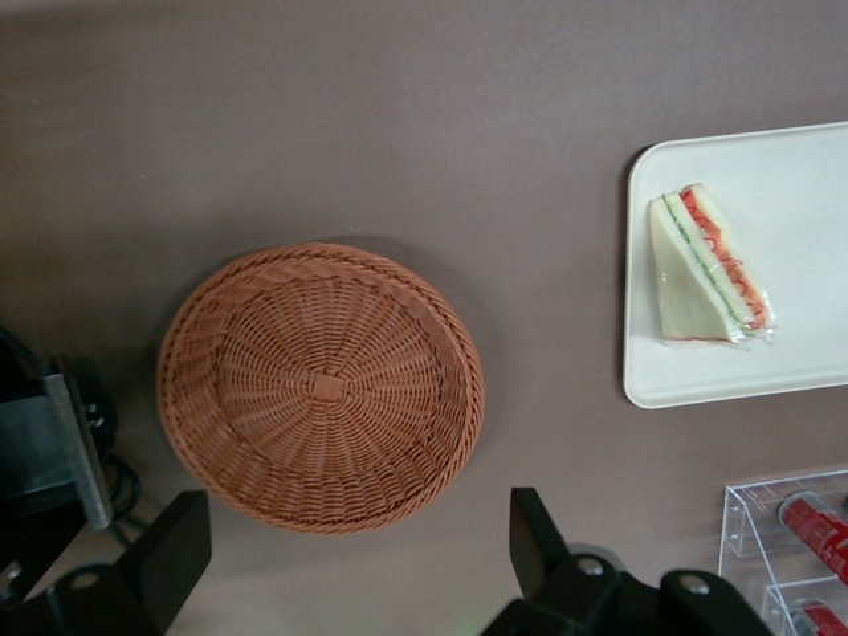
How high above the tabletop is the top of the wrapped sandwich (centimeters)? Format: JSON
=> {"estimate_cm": 8.1}
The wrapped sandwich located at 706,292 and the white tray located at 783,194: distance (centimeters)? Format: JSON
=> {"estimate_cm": 13.4}
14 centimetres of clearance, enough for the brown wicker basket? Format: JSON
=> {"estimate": false}
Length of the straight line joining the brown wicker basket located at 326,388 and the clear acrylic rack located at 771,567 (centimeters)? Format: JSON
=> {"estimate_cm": 59.2}
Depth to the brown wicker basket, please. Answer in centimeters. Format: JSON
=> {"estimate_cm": 50.0}
